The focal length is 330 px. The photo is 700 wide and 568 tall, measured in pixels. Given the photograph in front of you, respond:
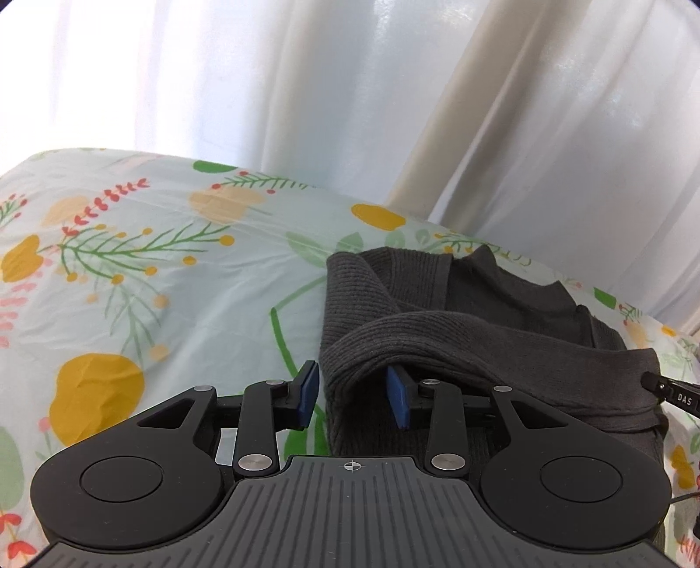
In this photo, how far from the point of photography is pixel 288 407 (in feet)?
0.30

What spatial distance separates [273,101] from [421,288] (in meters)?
0.27

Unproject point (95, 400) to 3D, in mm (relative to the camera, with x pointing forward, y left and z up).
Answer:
(145, 156, -68)

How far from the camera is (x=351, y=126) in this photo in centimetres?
35.0

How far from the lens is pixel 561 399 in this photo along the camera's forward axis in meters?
0.20

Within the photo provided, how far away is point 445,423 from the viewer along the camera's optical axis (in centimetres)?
7.5

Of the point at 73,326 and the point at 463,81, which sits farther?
the point at 463,81

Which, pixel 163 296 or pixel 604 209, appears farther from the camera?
pixel 604 209

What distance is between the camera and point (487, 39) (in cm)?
23.7

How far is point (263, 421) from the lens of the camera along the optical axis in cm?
7.7

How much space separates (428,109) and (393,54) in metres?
0.07

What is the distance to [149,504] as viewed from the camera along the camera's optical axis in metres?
0.04

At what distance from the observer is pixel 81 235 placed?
0.23 meters

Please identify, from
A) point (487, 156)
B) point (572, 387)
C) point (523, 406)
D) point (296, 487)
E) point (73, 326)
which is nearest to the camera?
point (296, 487)

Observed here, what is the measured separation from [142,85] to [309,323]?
37.5 centimetres

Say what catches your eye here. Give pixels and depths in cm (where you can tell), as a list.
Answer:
- dark grey ribbed sweater [503, 345]
- flowered sheet [166, 280]: 22.7 cm

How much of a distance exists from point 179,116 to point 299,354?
0.35m

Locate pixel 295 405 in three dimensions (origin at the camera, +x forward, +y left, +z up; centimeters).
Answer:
(9.4, 1.7, -3.5)
